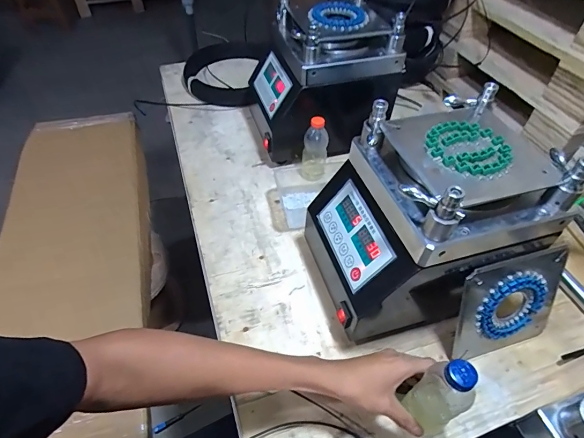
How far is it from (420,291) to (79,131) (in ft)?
3.695

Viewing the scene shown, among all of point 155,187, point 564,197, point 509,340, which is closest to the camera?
point 564,197

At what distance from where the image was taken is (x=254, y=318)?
0.614 m

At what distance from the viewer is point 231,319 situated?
2.005 ft

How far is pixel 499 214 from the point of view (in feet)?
1.511

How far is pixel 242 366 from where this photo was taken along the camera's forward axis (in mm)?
403

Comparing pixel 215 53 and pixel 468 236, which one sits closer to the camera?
pixel 468 236

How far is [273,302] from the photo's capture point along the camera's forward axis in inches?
24.94

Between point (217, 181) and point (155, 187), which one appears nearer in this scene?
point (217, 181)

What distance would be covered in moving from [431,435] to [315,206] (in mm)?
372

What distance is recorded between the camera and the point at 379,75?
2.550 ft

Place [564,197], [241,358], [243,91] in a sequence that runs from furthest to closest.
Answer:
[243,91] > [564,197] > [241,358]

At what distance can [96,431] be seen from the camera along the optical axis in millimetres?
614

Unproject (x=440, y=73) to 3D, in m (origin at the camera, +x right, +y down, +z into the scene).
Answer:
(0.484, -0.475, 1.241)

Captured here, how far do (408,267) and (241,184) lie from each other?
0.469 metres

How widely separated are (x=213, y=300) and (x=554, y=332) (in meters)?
0.573

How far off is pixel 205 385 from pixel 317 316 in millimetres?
268

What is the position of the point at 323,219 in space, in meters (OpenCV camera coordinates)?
(0.050, 0.001, 0.601)

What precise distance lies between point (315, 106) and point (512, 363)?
59.2cm

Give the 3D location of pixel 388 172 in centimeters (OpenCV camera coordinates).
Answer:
(13.2, -6.3, 51.4)

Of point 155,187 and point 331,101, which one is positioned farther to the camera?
point 155,187

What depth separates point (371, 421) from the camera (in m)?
0.512

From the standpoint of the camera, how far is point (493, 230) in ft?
1.478
